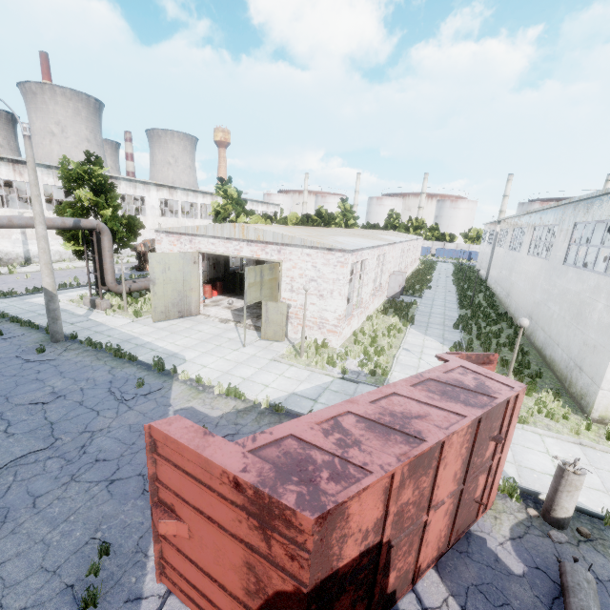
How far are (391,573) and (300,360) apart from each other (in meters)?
9.41

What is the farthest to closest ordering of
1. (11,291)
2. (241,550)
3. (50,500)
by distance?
(11,291) → (50,500) → (241,550)

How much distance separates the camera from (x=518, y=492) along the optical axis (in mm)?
7293

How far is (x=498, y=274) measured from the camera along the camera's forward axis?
1291 inches

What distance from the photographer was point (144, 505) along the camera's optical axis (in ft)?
21.2

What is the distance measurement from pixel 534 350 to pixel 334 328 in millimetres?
11753

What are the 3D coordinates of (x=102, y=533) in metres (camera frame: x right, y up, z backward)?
(-3.87, -4.36, -5.82)

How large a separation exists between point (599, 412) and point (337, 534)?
12.1m

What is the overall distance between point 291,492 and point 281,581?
1.18 meters

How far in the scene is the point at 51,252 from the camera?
32.5m

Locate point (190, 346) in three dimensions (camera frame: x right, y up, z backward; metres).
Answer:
(-5.47, -1.98, -14.54)

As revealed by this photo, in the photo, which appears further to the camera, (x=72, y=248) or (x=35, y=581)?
(x=72, y=248)

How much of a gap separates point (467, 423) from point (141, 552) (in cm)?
625

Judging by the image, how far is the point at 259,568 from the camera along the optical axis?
373 cm

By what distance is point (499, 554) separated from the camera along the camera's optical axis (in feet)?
19.8

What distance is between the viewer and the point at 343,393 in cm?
1144

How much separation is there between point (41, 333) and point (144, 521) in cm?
1327

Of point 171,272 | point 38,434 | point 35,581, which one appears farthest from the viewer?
point 171,272

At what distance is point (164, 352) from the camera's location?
1374 centimetres

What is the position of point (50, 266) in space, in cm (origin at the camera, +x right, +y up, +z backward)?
(-1098, 166, -1313)

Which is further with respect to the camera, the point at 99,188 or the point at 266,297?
the point at 99,188

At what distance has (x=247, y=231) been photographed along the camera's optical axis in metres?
16.0

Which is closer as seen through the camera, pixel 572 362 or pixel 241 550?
pixel 241 550
